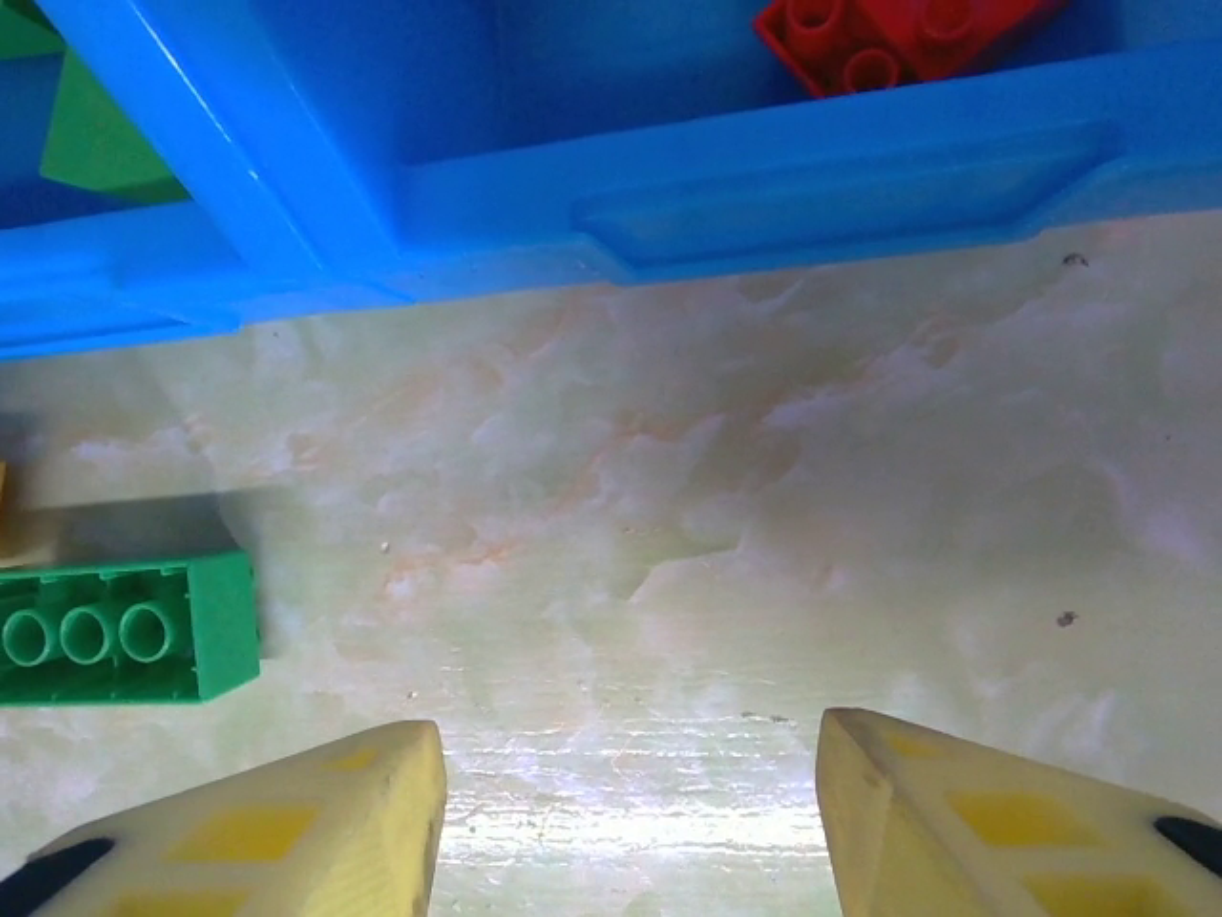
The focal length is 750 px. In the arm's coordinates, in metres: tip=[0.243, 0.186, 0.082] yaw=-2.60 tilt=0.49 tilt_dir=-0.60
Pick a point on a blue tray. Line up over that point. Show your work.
Blue tray: at (396, 151)
Where the gripper would land: (699, 626)
Offset right in the picture ≈ -0.038 m
Offset up in the picture ≈ 0.085 m
Picture right, in the arm's axes = (cos(yaw), sin(yaw)) = (cos(-2.60), sin(-2.60)) = (-0.857, -0.516)
Picture up, in the arm's axes = (-sin(yaw), cos(yaw)) = (0.516, -0.857)
Move = offset right * picture right + offset up * picture up = -0.038 * (-0.857, -0.516) + 0.085 * (0.516, -0.857) = (0.076, -0.053) m
Target = tip + move = (0.243, 0.186) + (0.076, -0.053) = (0.319, 0.133) m
Distance to move = sqrt(0.076^2 + (-0.053)^2) = 0.093 m
Lined up before the move (within 0.02 m)? 0.093 >= 0.02, so no
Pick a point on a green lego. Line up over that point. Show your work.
Green lego: at (163, 631)
Where the gripper would land: (699, 626)
Offset right in the picture ≈ -0.121 m
Offset up in the picture ≈ 0.000 m
Picture right, in the arm's axes = (cos(yaw), sin(yaw)) = (cos(-2.60), sin(-2.60)) = (-0.857, -0.516)
Picture up, in the arm's axes = (-sin(yaw), cos(yaw)) = (0.516, -0.857)
Move = offset right * picture right + offset up * picture up = -0.121 * (-0.857, -0.516) + 0.000 * (0.516, -0.857) = (0.104, 0.062) m
Target = tip + move = (0.243, 0.186) + (0.104, 0.062) = (0.347, 0.248) m
Distance to move = sqrt(0.104^2 + 0.062^2) = 0.121 m
Lined up before the move (within 0.02 m)? 0.121 >= 0.02, so no
